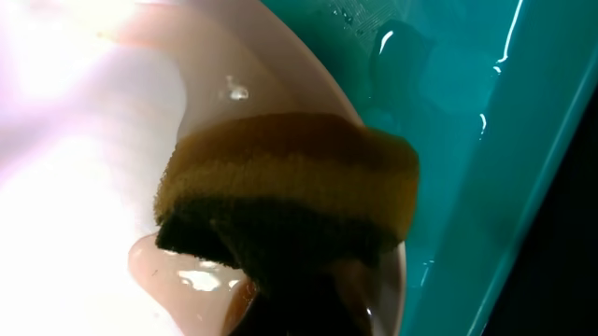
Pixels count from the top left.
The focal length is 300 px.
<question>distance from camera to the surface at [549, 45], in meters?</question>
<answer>0.078</answer>
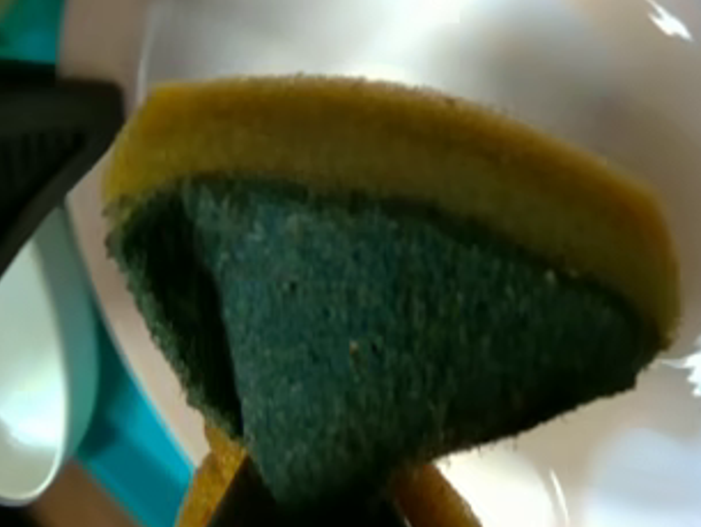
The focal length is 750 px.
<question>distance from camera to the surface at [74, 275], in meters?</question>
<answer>0.239</answer>
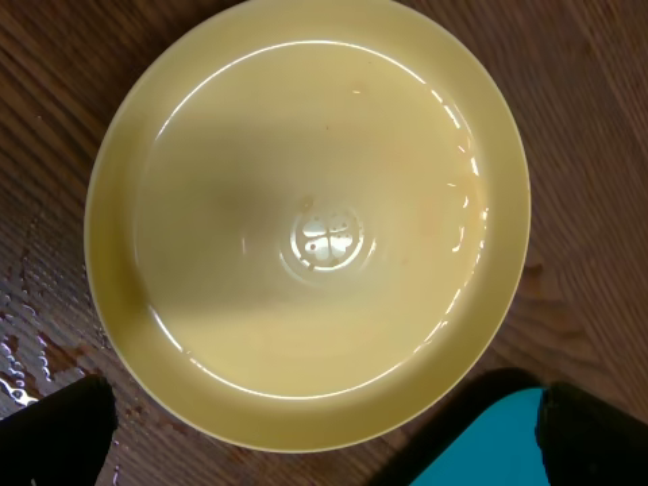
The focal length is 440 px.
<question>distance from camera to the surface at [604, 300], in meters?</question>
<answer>0.279</answer>
